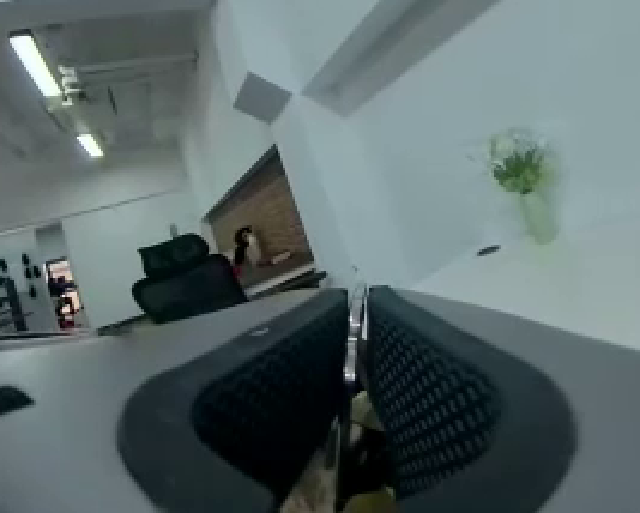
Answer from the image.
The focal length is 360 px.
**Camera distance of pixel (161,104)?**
Approx. 462.2 centimetres.

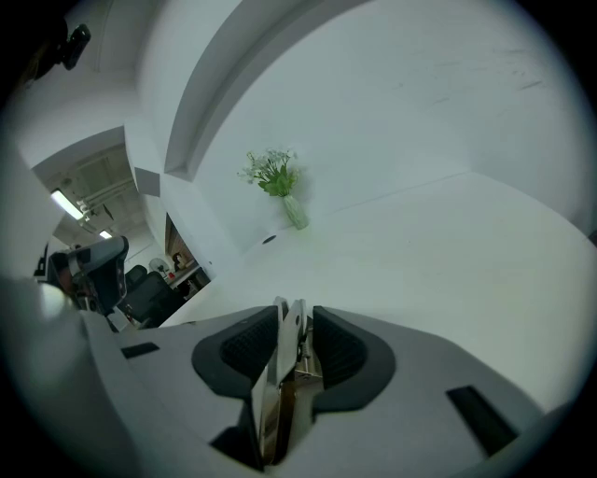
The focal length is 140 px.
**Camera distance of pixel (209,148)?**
Approx. 62.3 centimetres.

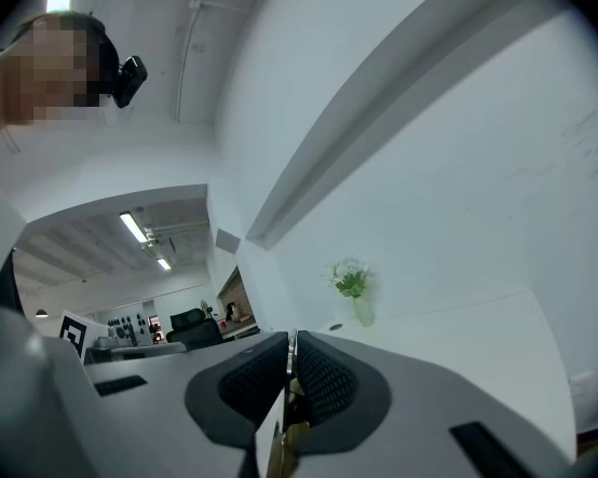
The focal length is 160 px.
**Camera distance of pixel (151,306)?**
Approx. 434.6 centimetres.

